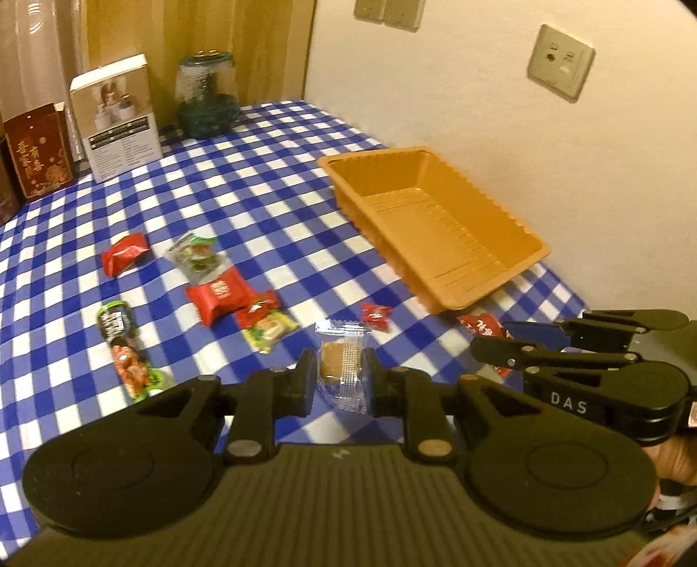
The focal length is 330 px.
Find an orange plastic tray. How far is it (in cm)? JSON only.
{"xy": [453, 244], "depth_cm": 43.7}
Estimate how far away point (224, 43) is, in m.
0.524
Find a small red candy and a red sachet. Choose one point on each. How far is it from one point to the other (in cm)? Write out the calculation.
Small red candy: at (376, 315), depth ≈ 32.9 cm
Red sachet: at (124, 253), depth ≈ 32.3 cm
Gap across the image ≈ 29.7 cm
Depth gap = 32.9 − 32.3 = 0.6 cm
Total distance = √(gap across the image² + depth gap²) = √(29.7² + 0.6²) = 29.7 cm
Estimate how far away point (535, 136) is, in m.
0.378
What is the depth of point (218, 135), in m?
0.566
